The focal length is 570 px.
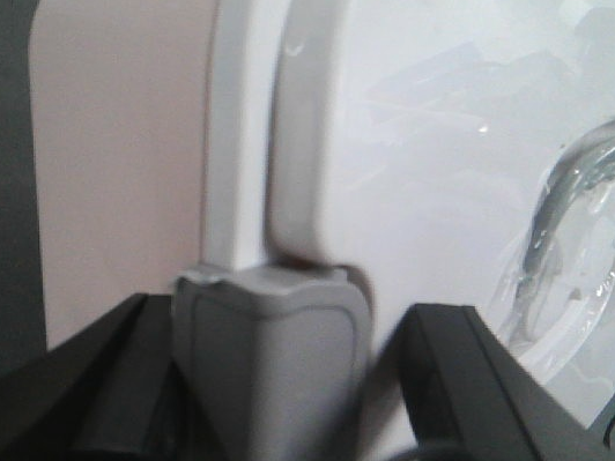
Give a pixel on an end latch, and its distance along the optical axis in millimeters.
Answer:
[266, 388], 88 millimeters

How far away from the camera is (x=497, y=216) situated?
0.453ft

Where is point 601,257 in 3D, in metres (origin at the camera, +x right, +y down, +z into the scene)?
(0.102, 0.009, 0.203)

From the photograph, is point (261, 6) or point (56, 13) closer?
point (261, 6)

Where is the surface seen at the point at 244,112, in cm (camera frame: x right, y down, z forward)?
(-0.9, -1.8, 8.4)

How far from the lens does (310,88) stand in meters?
0.084

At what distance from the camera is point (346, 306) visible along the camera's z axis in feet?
0.311

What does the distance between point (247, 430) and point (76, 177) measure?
0.064m

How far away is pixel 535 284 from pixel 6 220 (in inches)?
12.29

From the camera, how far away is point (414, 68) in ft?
0.314

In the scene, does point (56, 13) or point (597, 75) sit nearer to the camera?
point (56, 13)

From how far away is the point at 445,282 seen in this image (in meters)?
0.128

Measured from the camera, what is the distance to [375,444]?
0.393 feet

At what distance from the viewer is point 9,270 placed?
1.111 ft

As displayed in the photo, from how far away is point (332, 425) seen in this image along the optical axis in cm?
10.3

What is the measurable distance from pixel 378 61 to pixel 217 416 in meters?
0.062

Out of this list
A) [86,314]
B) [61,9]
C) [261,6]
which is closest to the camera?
[261,6]

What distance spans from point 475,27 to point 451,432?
6.9cm
